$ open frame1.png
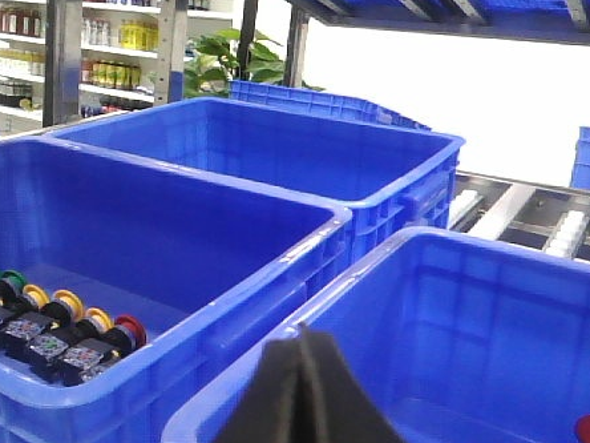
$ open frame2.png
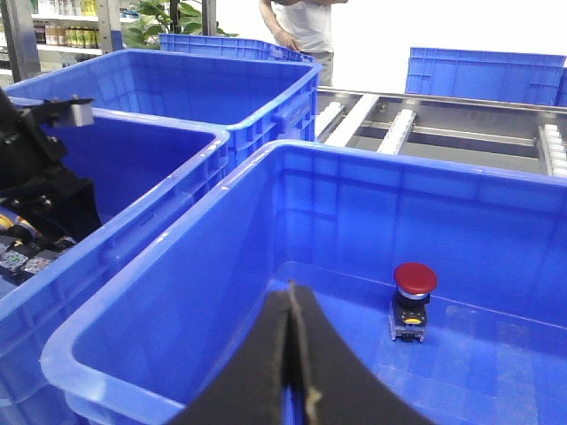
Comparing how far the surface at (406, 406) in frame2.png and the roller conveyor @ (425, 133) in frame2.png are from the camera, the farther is the roller conveyor @ (425, 133) in frame2.png.
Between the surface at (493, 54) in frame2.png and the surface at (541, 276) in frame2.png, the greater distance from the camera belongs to the surface at (493, 54) in frame2.png.
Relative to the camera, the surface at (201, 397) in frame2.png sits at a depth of 6.9 cm.
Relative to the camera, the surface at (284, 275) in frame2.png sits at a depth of 47.7 cm.
